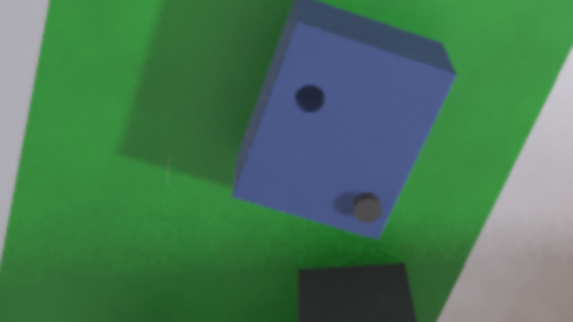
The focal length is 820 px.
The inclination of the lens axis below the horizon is 60°.
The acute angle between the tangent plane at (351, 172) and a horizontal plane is 0°.
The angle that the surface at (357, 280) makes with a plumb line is 0°.
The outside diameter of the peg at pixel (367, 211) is 15 millimetres.
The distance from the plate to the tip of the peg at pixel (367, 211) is 7 millimetres.
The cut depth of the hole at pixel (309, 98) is 15 millimetres.
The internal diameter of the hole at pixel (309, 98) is 15 millimetres.
